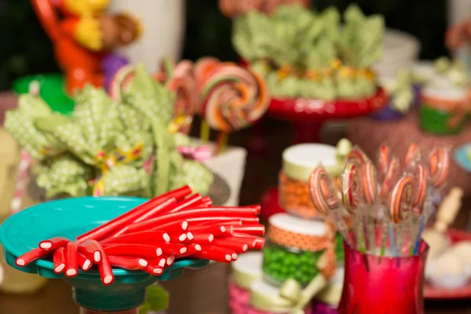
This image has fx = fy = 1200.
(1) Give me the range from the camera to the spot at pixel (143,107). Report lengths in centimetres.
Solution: Around 124.7 centimetres
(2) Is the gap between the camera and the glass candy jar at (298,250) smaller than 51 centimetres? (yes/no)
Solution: No
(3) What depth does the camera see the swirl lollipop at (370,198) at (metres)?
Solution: Around 1.114 metres
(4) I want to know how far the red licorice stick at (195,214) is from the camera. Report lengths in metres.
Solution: Around 1.030 metres
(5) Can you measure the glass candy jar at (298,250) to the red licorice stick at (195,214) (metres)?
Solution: Around 0.254 metres
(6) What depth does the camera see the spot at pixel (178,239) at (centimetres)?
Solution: Around 99.0 centimetres
